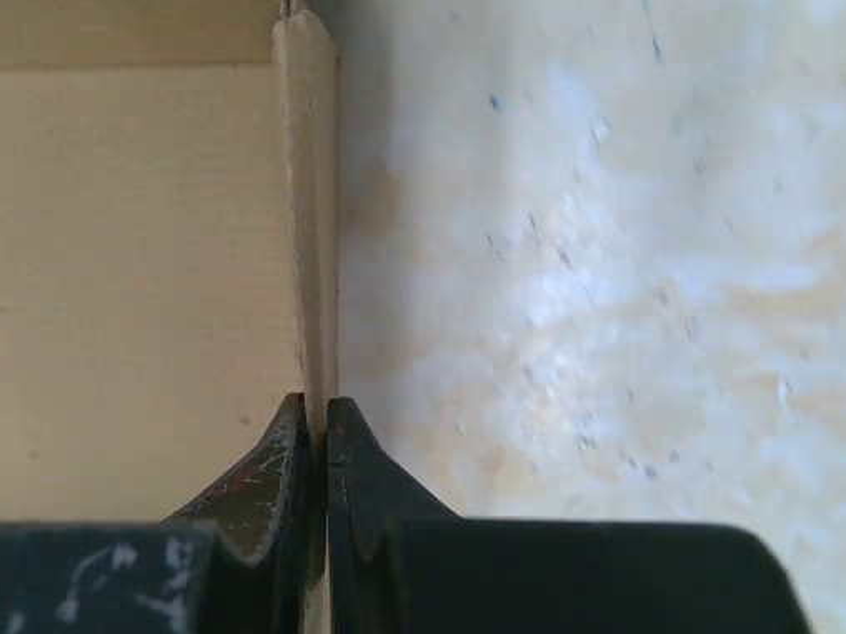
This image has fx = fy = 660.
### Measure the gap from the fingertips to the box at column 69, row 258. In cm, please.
8.7cm

